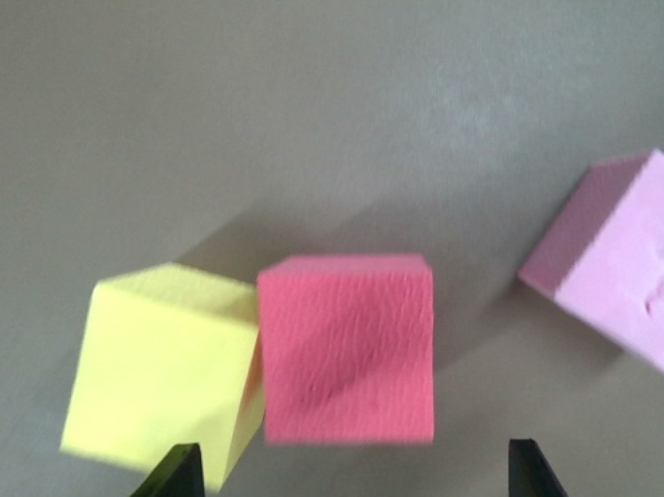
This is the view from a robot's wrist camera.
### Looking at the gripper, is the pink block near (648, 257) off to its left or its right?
right

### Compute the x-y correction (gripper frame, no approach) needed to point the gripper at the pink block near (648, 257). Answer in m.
0.097 m to the right, then 0.059 m up

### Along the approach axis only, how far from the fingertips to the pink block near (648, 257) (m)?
about 0.014 m

